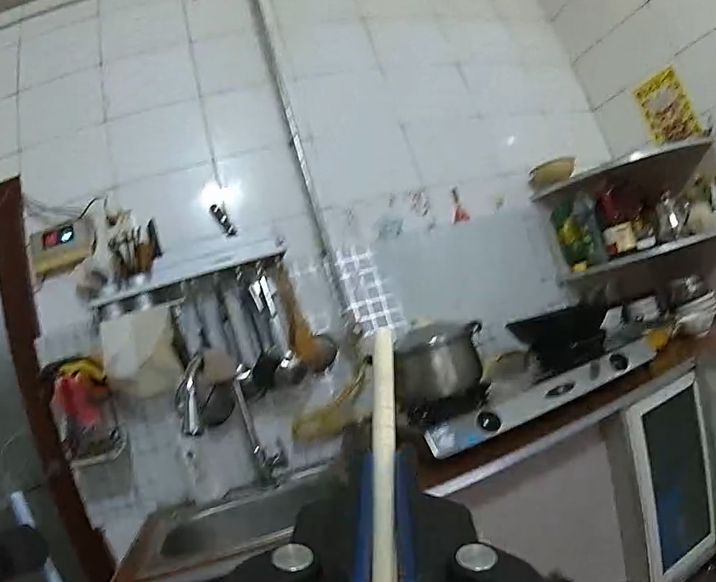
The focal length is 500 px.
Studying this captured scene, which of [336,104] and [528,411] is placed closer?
[528,411]

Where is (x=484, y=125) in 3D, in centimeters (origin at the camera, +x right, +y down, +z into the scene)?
(47.3, -63.4, 179.1)

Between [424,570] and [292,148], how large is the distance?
1.61 metres

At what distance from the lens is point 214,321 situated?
138.2 cm

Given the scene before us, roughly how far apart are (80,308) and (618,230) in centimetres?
174.3

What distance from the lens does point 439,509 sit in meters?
0.10

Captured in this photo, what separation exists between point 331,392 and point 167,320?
20.30 inches

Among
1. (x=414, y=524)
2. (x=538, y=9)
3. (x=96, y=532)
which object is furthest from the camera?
(x=538, y=9)

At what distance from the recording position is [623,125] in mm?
1815

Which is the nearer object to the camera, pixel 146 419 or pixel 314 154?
pixel 146 419

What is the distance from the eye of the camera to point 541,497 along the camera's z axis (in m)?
1.03

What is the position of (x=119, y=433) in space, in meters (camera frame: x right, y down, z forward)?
(-0.688, 0.394, 1.274)

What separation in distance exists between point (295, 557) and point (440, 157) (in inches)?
68.53

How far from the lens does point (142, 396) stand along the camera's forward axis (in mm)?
1339

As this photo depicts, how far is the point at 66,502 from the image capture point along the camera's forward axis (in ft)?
4.03

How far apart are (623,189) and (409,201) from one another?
2.587 feet

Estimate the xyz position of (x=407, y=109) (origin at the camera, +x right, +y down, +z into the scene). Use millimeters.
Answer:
(172, -655, 1715)

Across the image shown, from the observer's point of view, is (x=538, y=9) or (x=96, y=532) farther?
(x=538, y=9)

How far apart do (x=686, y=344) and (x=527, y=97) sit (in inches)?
45.76

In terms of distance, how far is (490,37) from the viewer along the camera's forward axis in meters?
1.89

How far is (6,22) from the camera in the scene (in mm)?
1397

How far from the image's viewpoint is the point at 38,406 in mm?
1257

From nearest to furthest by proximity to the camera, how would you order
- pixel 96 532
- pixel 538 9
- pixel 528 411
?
1. pixel 528 411
2. pixel 96 532
3. pixel 538 9
